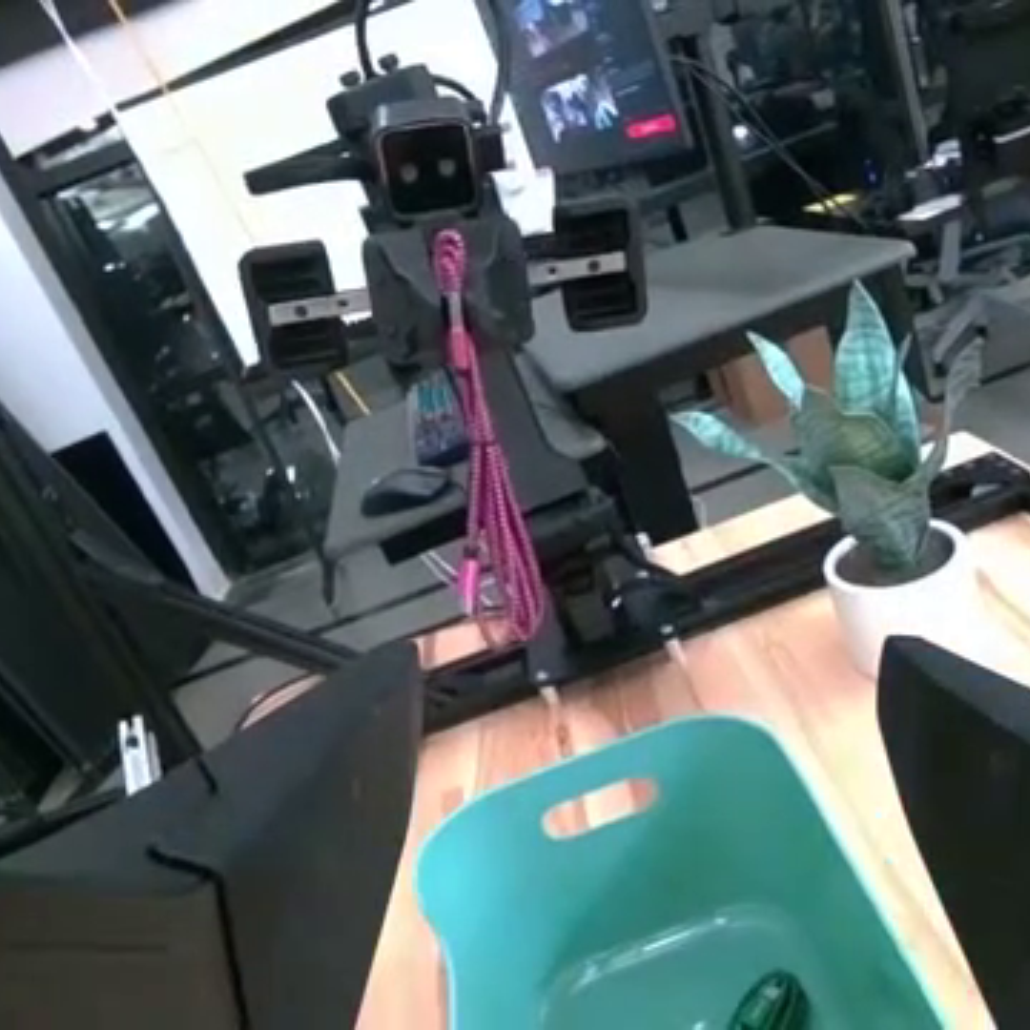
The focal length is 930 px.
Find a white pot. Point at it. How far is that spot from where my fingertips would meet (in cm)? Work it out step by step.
Where the fingertips would meet: pixel (661, 674), depth ≈ 10.9 cm
White pot: pixel (928, 610), depth ≈ 59.4 cm
Ahead = object depth - fingertip depth = 59.4 - 10.9 = 48.5 cm
Right of the fingertips ≈ 21.9 cm
Down from the fingertips ≈ 4.2 cm
Distance = sqrt(ahead^2 + right^2 + down^2) = sqrt(48.5^2 + 21.9^2 + 4.2^2) = 53.4 cm
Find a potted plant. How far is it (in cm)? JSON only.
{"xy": [862, 467], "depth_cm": 55.1}
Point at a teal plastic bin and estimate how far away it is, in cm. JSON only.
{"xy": [616, 928], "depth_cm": 49.1}
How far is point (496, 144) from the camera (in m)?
0.453
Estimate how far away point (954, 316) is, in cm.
325.3
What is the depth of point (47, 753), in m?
2.869
